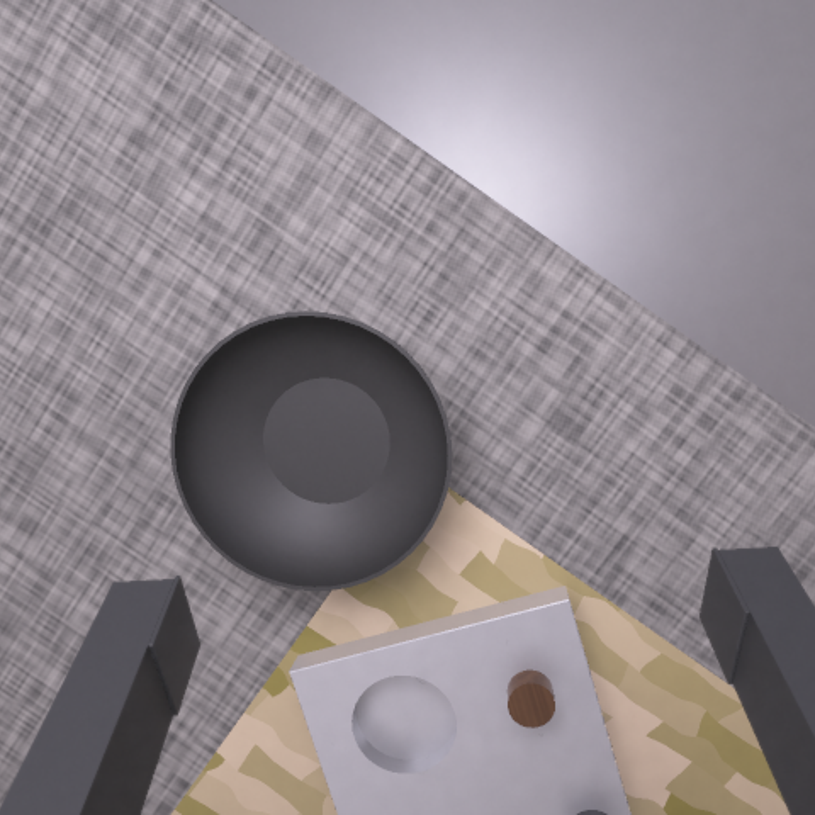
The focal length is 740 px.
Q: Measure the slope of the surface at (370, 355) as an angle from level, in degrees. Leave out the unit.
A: 40
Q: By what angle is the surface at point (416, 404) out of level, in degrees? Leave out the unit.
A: 41
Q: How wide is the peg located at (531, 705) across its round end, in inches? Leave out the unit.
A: 0.7
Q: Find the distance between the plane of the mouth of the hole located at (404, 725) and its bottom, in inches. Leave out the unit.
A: 0.4
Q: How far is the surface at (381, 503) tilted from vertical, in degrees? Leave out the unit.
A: 59
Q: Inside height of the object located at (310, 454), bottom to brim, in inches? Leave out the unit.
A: 1.0
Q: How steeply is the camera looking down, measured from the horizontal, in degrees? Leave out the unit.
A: 80
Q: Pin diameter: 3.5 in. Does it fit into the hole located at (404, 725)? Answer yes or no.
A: no
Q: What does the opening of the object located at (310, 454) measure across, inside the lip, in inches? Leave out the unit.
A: 3.9
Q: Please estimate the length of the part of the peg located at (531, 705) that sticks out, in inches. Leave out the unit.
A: 0.4
